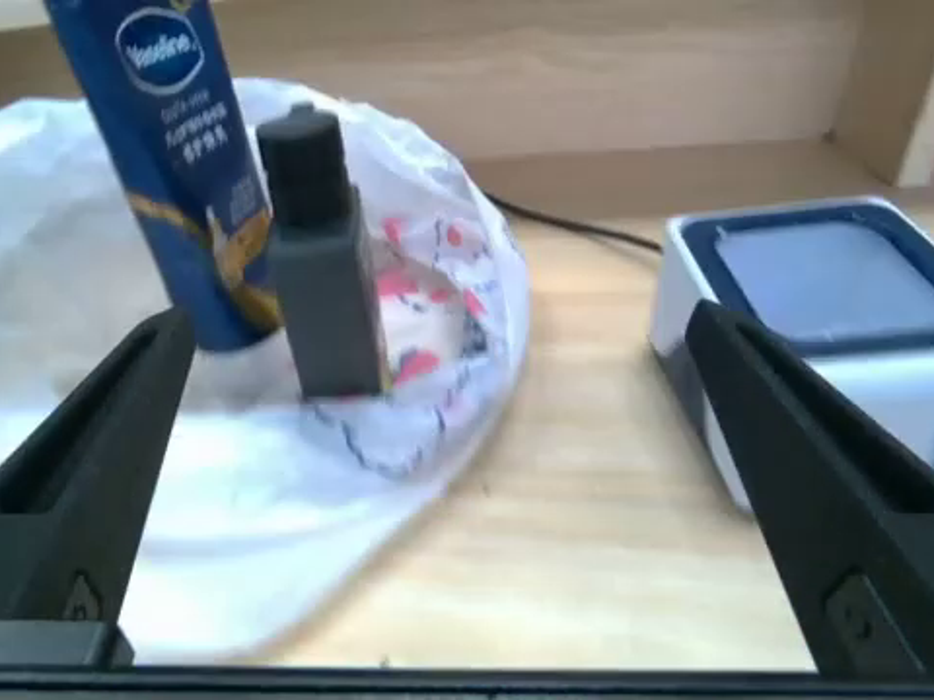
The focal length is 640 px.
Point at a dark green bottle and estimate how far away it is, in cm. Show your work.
Location: (318, 263)
Edges: (269, 261), (367, 245)
Span in pixels = sqrt((367 - 269)^2 + (261 - 245)^2) = 99 px
Real span ≈ 3.8 cm
Distance = focal length * real span / span in pixels = 640 * 3.8 / 99 = 24.6 cm
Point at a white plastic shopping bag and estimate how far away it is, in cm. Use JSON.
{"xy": [10, 350], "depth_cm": 31.2}
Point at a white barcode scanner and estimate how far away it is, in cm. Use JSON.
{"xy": [839, 333], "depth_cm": 22.8}
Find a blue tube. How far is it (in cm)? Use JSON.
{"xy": [178, 158], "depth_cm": 26.6}
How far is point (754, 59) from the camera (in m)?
0.489
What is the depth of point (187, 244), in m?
0.282
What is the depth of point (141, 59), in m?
0.248
